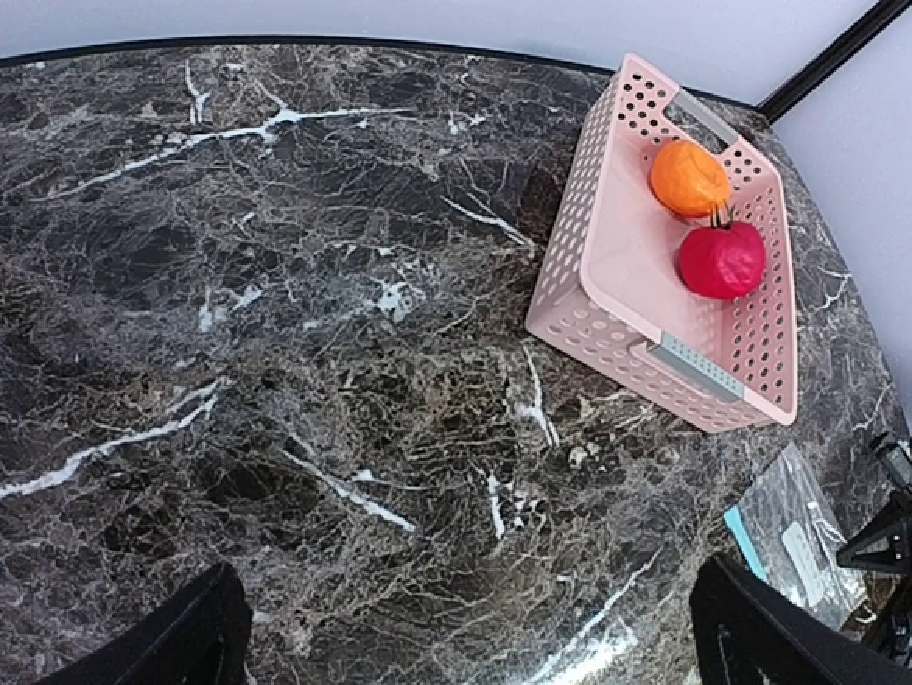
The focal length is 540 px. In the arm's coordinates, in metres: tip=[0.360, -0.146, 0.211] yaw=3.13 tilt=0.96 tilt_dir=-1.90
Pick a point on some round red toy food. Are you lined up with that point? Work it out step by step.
Round red toy food: at (724, 257)
Where the gripper would land if it went straight down: (317, 572)
Error right in the picture ≈ 0.291 m
Error up in the picture ≈ 0.228 m
Picture right, in the arm's axes = (cos(yaw), sin(yaw)) = (cos(3.13), sin(3.13)) = (-1.000, 0.012)
Picture up, in the arm's axes = (-sin(yaw), cos(yaw)) = (-0.012, -1.000)
Move = error right × picture right + error up × picture up = 0.291 × (-1.000, 0.012) + 0.228 × (-0.012, -1.000) = (-0.294, -0.225) m
New position = tip + move = (0.360, -0.146) + (-0.294, -0.225) = (0.066, -0.371) m
Distance to move = √((-0.294)² + (-0.225)²) = 0.370 m
Lined up (within 0.02 m)? 0.370 ≥ 0.02, so no
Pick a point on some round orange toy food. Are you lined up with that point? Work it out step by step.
Round orange toy food: at (688, 179)
Where the gripper would land if it went straight down: (317, 572)
Error right in the picture ≈ 0.282 m
Error up in the picture ≈ 0.314 m
Picture right, in the arm's axes = (cos(yaw), sin(yaw)) = (cos(3.13), sin(3.13)) = (-1.000, 0.012)
Picture up, in the arm's axes = (-sin(yaw), cos(yaw)) = (-0.012, -1.000)
Move = error right × picture right + error up × picture up = 0.282 × (-1.000, 0.012) + 0.314 × (-0.012, -1.000) = (-0.286, -0.311) m
New position = tip + move = (0.360, -0.146) + (-0.286, -0.311) = (0.074, -0.457) m
Distance to move = √((-0.286)² + (-0.311)²) = 0.423 m
Lined up (within 0.02 m)? 0.423 ≥ 0.02, so no
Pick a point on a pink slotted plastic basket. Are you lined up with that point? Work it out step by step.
Pink slotted plastic basket: at (620, 248)
Where the gripper would land if it went straight down: (317, 572)
Error right in the picture ≈ 0.224 m
Error up in the picture ≈ 0.251 m
Picture right, in the arm's axes = (cos(yaw), sin(yaw)) = (cos(3.13), sin(3.13)) = (-1.000, 0.012)
Picture up, in the arm's axes = (-sin(yaw), cos(yaw)) = (-0.012, -1.000)
Move = error right × picture right + error up × picture up = 0.224 × (-1.000, 0.012) + 0.251 × (-0.012, -1.000) = (-0.227, -0.248) m
New position = tip + move = (0.360, -0.146) + (-0.227, -0.248) = (0.133, -0.394) m
Distance to move = √((-0.227)² + (-0.248)²) = 0.336 m
Lined up (within 0.02 m)? 0.336 ≥ 0.02, so no
